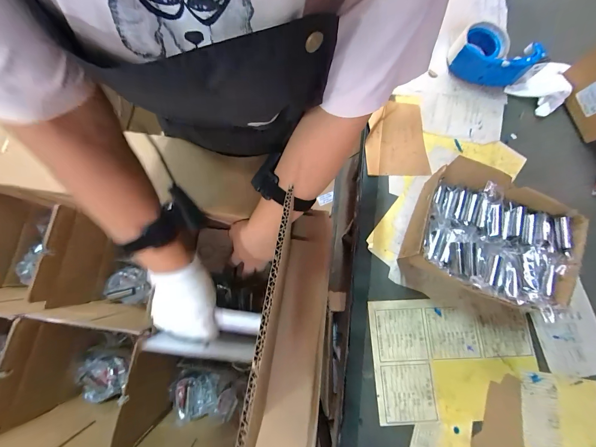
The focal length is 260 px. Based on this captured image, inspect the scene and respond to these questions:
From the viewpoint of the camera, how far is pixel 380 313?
42.6 centimetres

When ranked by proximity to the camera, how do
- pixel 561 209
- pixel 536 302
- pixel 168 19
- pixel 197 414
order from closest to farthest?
pixel 168 19, pixel 536 302, pixel 561 209, pixel 197 414

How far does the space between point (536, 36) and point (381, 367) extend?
3.188 ft

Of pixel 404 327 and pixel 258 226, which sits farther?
pixel 404 327

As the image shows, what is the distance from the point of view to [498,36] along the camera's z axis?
0.491 metres

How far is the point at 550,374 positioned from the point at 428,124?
461 millimetres

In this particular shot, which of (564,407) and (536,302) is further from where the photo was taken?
(564,407)

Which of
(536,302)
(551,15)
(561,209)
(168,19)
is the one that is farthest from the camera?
(551,15)

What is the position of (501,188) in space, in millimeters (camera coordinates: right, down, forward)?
(320, -55, 405)

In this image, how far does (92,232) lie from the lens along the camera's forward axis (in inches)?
18.65

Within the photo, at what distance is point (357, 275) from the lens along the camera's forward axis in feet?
1.436

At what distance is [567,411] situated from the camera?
392 millimetres

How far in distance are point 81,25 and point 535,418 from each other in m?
0.684

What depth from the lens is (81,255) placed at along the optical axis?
45.9 cm

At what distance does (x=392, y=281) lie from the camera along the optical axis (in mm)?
436

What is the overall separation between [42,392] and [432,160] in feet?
2.559

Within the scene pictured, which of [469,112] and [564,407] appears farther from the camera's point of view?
[469,112]

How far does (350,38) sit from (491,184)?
0.342m

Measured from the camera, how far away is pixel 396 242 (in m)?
0.451

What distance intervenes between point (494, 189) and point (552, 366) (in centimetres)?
29.1

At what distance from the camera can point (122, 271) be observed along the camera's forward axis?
0.523m

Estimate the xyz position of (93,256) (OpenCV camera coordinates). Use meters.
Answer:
(-0.386, 0.063, 0.487)

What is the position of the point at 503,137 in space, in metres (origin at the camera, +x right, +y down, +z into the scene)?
(0.403, -0.169, 0.504)
